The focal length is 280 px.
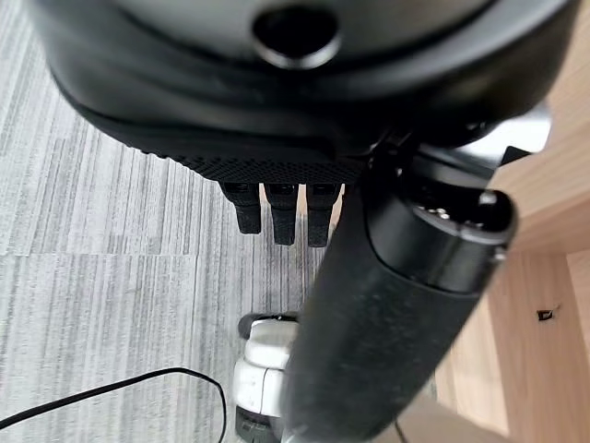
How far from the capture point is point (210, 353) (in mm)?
572

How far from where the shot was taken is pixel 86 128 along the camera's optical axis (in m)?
0.65

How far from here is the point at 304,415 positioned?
0.11 m

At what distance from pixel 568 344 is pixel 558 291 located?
4.40 inches

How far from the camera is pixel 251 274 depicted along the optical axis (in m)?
0.62

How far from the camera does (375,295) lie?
0.251 feet

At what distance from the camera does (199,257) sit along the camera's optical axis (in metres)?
0.61

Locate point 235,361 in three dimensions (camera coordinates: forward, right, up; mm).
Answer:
(576, -149, -262)

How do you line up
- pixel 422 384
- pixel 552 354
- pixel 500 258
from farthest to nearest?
pixel 552 354
pixel 422 384
pixel 500 258

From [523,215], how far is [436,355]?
0.45 metres

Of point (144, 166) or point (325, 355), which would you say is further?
point (144, 166)

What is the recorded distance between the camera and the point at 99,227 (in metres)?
0.59

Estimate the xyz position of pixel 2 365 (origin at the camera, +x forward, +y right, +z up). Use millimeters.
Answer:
(499, -559, -242)

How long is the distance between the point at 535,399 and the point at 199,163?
768 mm

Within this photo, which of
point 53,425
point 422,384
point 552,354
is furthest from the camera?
point 552,354

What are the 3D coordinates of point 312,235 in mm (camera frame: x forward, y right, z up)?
(174, 3, -2)

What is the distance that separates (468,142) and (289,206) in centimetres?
9.6

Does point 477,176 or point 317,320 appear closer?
point 477,176

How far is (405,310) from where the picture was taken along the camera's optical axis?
0.247 feet

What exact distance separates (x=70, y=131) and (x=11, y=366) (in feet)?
1.62

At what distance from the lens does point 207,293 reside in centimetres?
59.8

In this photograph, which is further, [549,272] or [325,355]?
[549,272]

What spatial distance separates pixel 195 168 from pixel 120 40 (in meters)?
0.04
